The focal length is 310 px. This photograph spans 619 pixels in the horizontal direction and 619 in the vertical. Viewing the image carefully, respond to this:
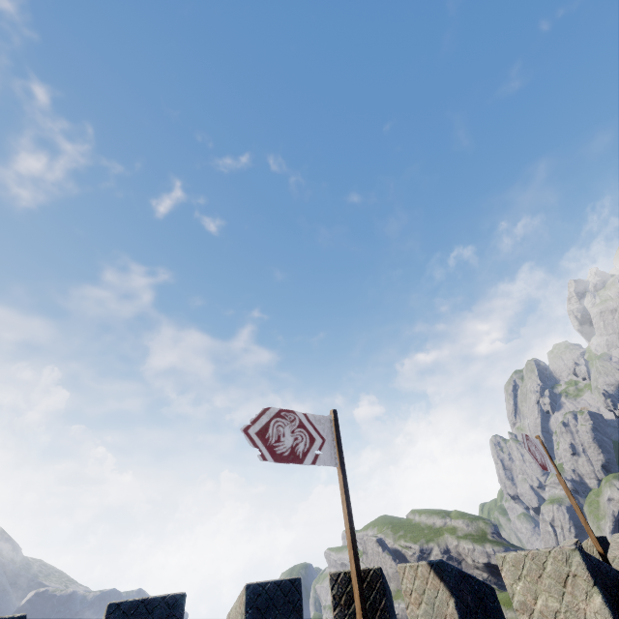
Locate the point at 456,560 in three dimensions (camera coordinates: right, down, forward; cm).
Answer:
(3678, 6259, 7719)

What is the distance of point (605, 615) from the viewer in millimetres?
3926

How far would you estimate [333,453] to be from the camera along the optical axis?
8.67 m

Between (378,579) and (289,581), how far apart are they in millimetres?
2210

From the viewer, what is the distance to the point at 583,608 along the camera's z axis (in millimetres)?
4113

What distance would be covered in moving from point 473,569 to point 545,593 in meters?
99.3

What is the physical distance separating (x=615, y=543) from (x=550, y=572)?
33.9 ft

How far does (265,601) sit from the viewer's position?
661 centimetres

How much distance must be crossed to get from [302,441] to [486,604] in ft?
15.6

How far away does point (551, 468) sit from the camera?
13.1 m

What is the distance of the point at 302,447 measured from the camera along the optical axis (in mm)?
8273

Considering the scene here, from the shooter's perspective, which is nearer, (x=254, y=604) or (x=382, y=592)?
(x=254, y=604)

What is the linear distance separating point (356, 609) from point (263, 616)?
2.01 meters

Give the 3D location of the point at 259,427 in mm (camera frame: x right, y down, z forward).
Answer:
(-1283, 3027, 7973)

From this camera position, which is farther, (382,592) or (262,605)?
(382,592)

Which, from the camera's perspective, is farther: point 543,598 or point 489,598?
point 489,598

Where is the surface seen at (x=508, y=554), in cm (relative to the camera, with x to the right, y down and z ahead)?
(322, 397, 502)

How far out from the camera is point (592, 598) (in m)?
4.07

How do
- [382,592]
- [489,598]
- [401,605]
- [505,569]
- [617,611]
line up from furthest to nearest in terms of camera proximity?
[401,605] → [382,592] → [489,598] → [505,569] → [617,611]

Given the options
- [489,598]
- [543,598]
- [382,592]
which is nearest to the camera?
[543,598]

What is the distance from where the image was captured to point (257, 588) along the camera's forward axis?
6.67 meters

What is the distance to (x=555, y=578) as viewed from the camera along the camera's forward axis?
443 centimetres

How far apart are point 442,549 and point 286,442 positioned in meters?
98.5
